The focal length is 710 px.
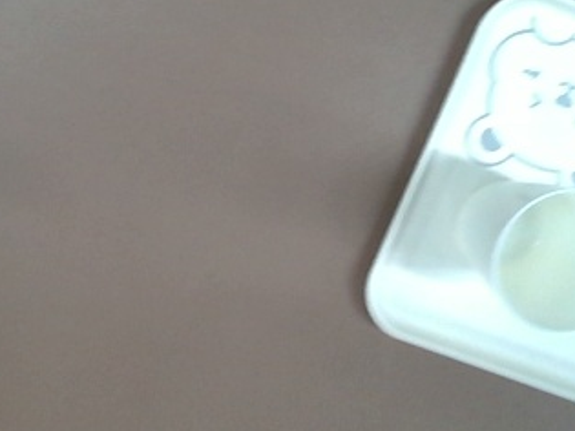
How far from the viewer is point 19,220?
0.421 metres

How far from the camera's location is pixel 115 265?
1.423ft

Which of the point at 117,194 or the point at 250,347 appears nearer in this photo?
the point at 117,194

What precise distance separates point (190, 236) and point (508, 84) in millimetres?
209

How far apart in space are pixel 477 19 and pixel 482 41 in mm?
13

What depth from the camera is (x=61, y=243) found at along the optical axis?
42.7cm

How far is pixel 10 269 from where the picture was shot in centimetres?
42.7

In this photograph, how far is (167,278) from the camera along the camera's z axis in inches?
17.29

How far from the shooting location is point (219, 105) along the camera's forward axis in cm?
42.0

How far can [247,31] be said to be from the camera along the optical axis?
413mm

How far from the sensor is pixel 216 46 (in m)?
0.413

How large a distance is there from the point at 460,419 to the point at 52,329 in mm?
273

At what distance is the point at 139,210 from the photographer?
0.428 metres

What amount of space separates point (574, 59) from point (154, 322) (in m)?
0.298

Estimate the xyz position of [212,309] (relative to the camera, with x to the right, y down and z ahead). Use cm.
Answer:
(-4.8, 5.9, 44.7)

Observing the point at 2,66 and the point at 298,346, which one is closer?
the point at 2,66

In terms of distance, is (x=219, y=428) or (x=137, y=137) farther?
(x=219, y=428)

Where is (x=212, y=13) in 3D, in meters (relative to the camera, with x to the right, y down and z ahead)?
(-0.044, -0.117, 0.409)

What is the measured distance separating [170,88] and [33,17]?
90 millimetres

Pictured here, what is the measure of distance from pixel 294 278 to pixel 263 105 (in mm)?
110

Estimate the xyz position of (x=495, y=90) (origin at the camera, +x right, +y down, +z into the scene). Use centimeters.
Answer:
(12.1, -7.4, 43.4)
